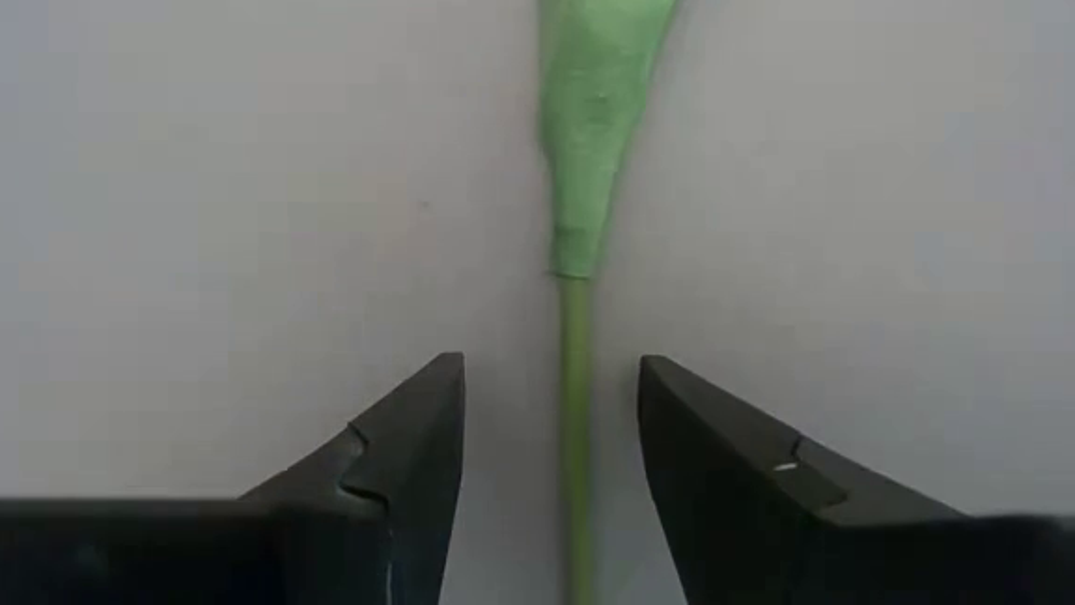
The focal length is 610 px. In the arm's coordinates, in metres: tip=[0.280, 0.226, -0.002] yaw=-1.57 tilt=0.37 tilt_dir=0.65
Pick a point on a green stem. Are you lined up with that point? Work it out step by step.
Green stem: at (573, 286)
Spot straight below the gripper: (559, 371)
Offset right in the image: about 0.003 m
Offset up in the image: about 0.016 m
Image right, in the arm's axes = (cos(yaw), sin(yaw)) = (cos(-1.57), sin(-1.57)) = (0.001, -1.000)
Image up, in the arm's axes = (-sin(yaw), cos(yaw)) = (1.000, 0.001)
Move = offset right * image right + offset up * image up = 0.003 * (0.001, -1.000) + 0.016 * (1.000, 0.001) = (0.016, -0.003) m
Target = tip + move = (0.280, 0.226) + (0.016, -0.003) = (0.296, 0.223) m
Length of the move = sqrt(0.016^2 + (-0.003)^2) = 0.016 m
Lined up (within 0.02 m)? 0.016 < 0.02, so yes
